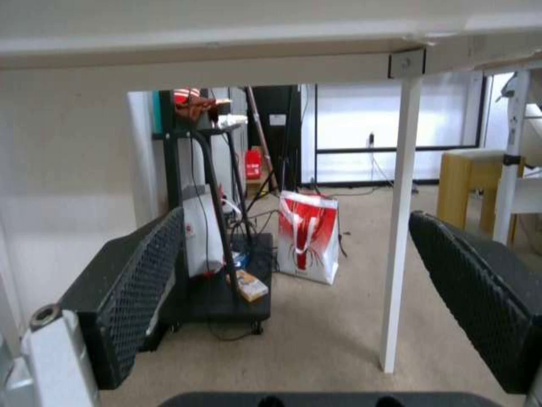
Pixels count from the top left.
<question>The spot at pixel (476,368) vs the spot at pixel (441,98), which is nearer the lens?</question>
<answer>The spot at pixel (476,368).</answer>
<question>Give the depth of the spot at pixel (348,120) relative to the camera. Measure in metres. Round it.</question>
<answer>2.9 m.</answer>
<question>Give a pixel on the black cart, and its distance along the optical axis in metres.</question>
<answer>(226,307), 1.1 m</answer>
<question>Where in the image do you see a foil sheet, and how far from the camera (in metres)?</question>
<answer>No foil sheet in this image.</answer>
